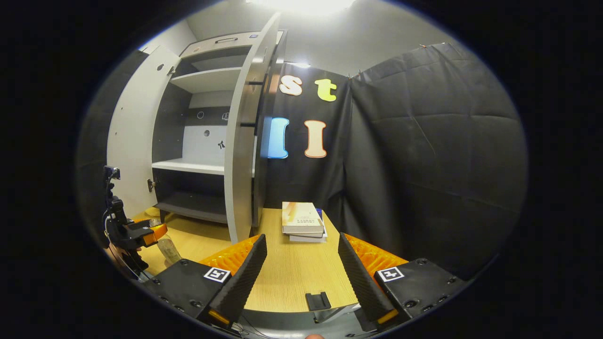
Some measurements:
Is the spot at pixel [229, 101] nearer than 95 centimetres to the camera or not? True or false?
true
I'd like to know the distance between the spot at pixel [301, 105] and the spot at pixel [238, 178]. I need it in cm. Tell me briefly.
91.1 centimetres
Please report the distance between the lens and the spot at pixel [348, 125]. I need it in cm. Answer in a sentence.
The camera is 111.1 centimetres from the spot at pixel [348, 125].
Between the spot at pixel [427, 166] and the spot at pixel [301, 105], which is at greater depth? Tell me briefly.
The spot at pixel [301, 105].
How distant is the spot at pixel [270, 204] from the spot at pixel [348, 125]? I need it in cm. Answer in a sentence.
It comes to 91.0 centimetres.
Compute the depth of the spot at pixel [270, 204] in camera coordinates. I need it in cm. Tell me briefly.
Around 100.3 centimetres.
